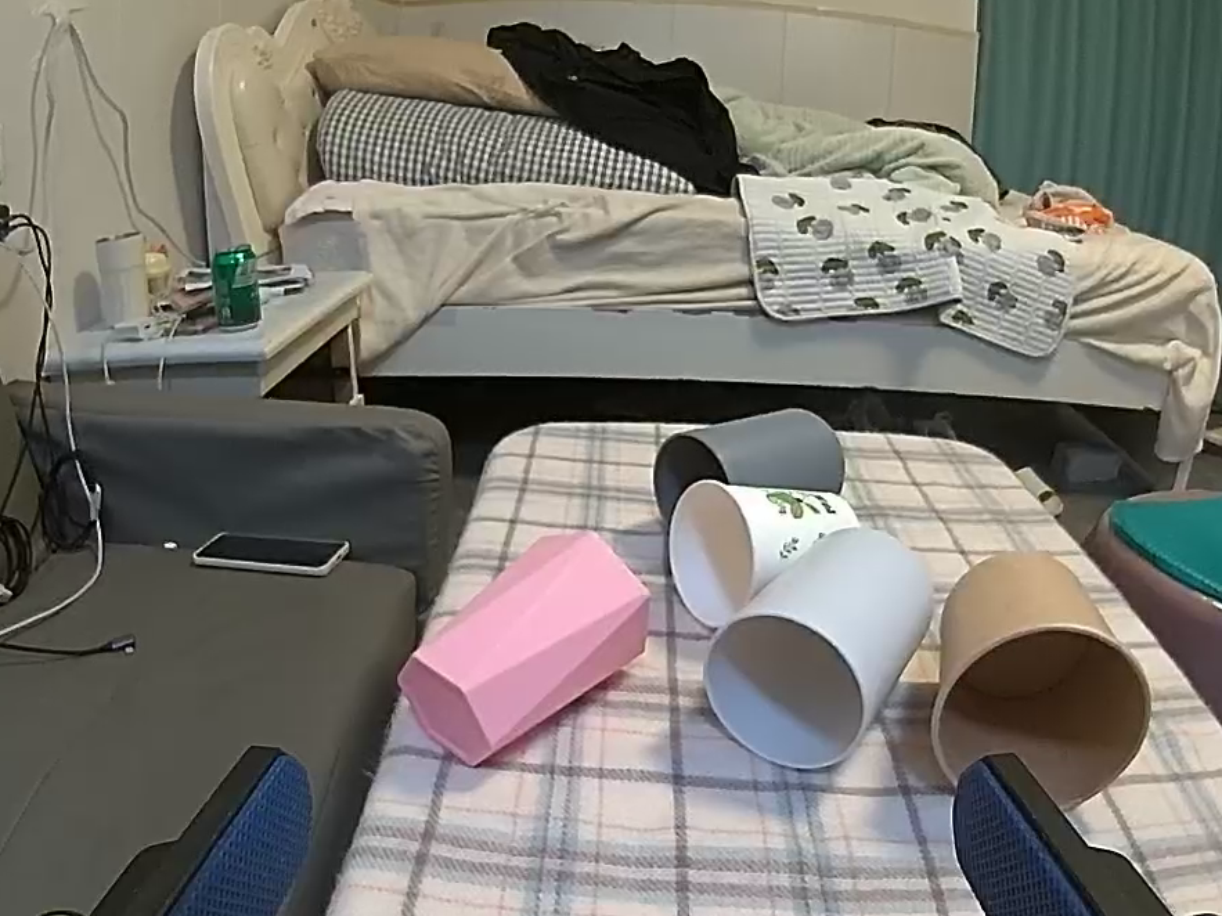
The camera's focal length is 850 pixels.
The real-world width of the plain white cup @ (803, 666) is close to 6.5 centimetres.
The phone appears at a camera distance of 85.9 centimetres.
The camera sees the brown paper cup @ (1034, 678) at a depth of 35.4 centimetres.
